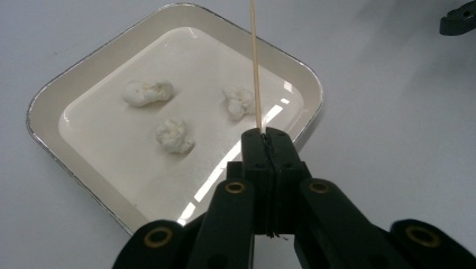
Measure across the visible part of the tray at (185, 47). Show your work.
Physical size ~ 15.1 cm
Opposite edges: (86, 188), (242, 29)
Size in the image = sqrt((242 - 86)**2 + (188 - 29)**2) = 223 px
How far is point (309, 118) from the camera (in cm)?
15.6
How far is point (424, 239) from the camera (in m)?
0.06
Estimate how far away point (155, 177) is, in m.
0.15
